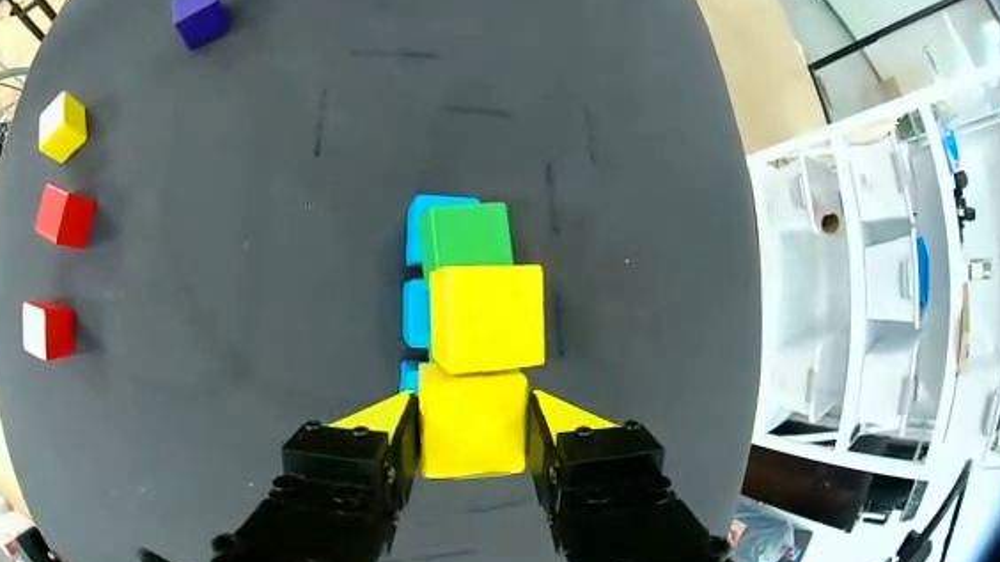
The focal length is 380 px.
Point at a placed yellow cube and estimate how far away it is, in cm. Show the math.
Pixel: (488, 316)
Edges: (487, 265), (487, 373)
Span in the image = 373 - 265 = 108 px
Physical span ≈ 3.1 cm
Depth = focal length * physical span / span in the image = 380 * 3.1 / 108 = 10.9 cm
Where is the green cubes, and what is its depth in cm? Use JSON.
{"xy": [470, 231], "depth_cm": 13.6}
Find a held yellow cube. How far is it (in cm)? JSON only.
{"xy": [472, 449], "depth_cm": 10.4}
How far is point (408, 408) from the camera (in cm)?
9.9
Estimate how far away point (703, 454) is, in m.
0.234
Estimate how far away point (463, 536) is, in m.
0.177
